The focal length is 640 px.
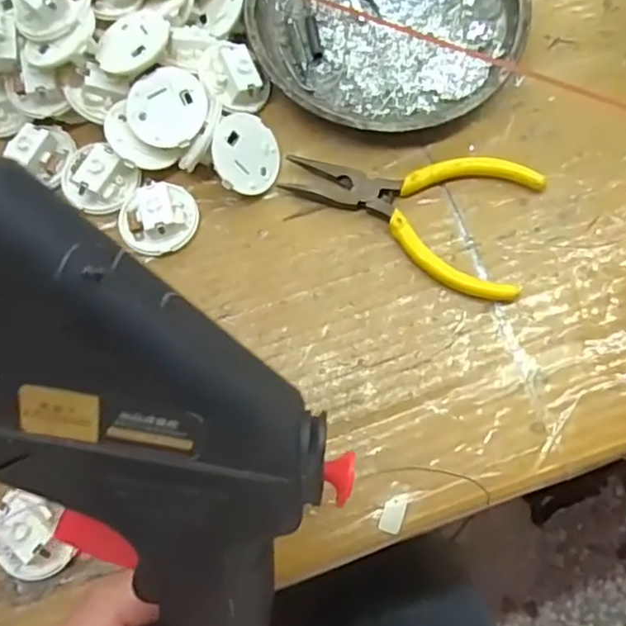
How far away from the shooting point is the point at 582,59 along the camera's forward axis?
0.330 m

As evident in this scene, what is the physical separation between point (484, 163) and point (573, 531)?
836 mm

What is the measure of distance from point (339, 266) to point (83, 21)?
0.168 m

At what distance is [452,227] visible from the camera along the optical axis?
306 mm

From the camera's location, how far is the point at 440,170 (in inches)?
12.12

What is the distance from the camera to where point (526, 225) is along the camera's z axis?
306 mm

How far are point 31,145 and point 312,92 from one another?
0.145 metres

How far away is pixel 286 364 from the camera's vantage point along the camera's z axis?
0.292 metres

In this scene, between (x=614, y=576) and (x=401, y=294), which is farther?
(x=614, y=576)

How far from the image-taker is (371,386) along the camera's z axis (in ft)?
0.940

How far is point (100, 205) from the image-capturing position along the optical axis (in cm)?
31.7

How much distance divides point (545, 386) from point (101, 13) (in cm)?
27.8

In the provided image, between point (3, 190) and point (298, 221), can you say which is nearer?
point (3, 190)

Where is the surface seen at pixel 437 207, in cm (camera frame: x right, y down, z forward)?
(6.1, -5.2, 31.0)

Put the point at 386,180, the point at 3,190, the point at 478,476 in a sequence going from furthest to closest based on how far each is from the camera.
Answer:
1. the point at 386,180
2. the point at 478,476
3. the point at 3,190

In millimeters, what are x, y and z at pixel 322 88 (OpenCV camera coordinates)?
(5, -118, 329)

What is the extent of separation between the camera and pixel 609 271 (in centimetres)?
29.6

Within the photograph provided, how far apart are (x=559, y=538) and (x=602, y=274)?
801 mm

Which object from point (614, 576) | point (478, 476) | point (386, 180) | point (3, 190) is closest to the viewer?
point (3, 190)

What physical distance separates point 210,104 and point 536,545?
0.888 m

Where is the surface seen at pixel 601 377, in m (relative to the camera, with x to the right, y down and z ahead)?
(0.128, 0.028, 0.283)

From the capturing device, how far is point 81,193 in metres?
0.310

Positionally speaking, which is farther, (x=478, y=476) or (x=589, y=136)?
(x=589, y=136)
